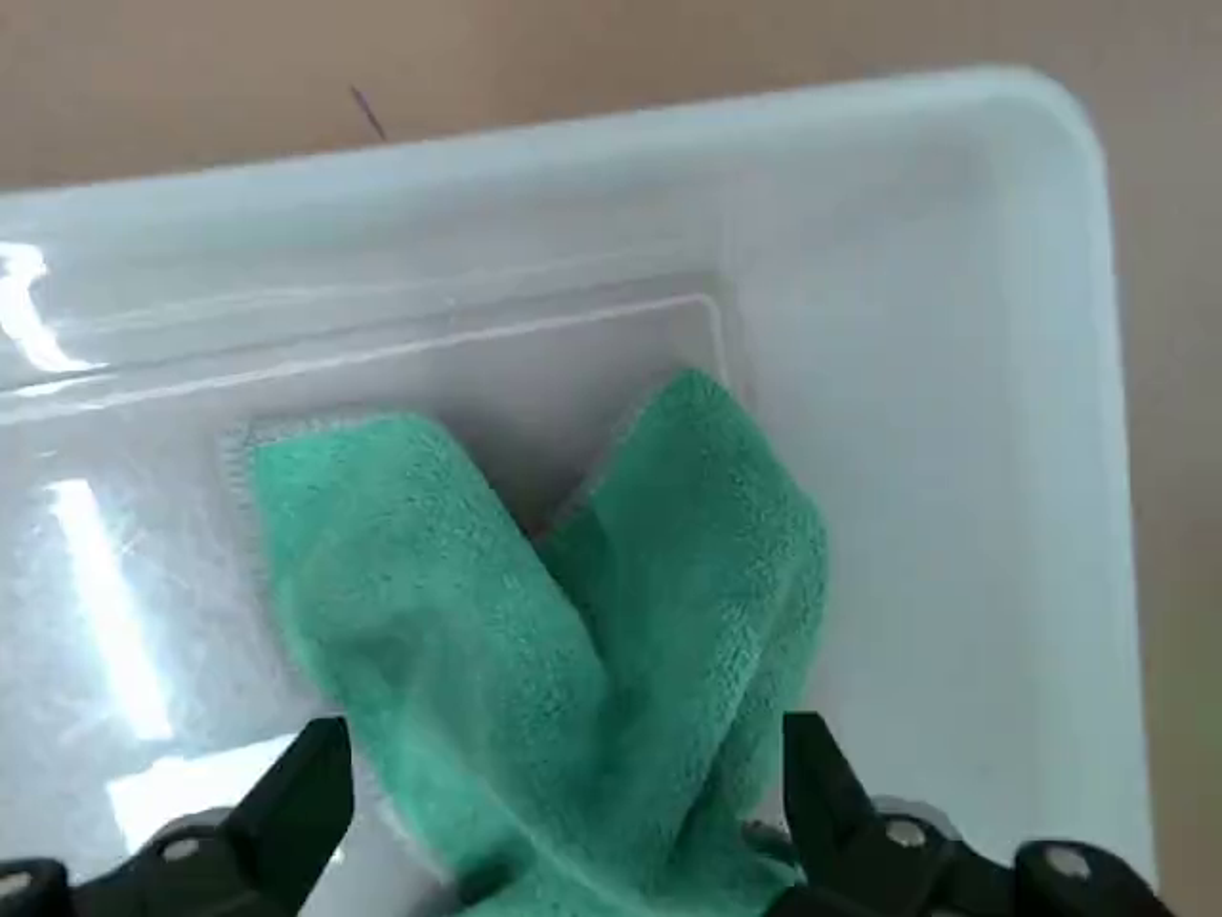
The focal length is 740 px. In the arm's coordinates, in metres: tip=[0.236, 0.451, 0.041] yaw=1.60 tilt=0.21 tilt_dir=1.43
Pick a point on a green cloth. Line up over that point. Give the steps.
Green cloth: at (556, 629)
Spot straight below the gripper: (573, 720)
Error right in the image ≈ -0.003 m
Error up in the image ≈ 0.022 m
Image right, in the arm's axes = (cos(yaw), sin(yaw)) = (cos(1.60), sin(1.60)) = (-0.029, 1.000)
Image up, in the arm's axes = (-sin(yaw), cos(yaw)) = (-1.000, -0.029)
Move = error right × image right + error up × image up = -0.003 × (-0.029, 1.000) + 0.022 × (-1.000, -0.029) = (-0.022, -0.004) m
Goal = tip + move = (0.236, 0.451) + (-0.022, -0.004) = (0.214, 0.447) m
Length of the move = √((-0.022)² + (-0.004)²) = 0.022 m
Lined up before moving (within 0.02 m)? 0.022 ≥ 0.02, so no
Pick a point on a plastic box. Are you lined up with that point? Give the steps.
Plastic box: at (991, 478)
Spot straight below the gripper: (573, 720)
Error right in the image ≈ 0.131 m
Error up in the image ≈ 0.038 m
Image right, in the arm's axes = (cos(yaw), sin(yaw)) = (cos(1.60), sin(1.60)) = (-0.029, 1.000)
Image up, in the arm's axes = (-sin(yaw), cos(yaw)) = (-1.000, -0.029)
Move = error right × image right + error up × image up = 0.131 × (-0.029, 1.000) + 0.038 × (-1.000, -0.029) = (-0.042, 0.130) m
Goal = tip + move = (0.236, 0.451) + (-0.042, 0.130) = (0.194, 0.581) m
Length of the move = √((-0.042)² + 0.130²) = 0.137 m
Lined up (within 0.02 m)? 0.137 ≥ 0.02, so no
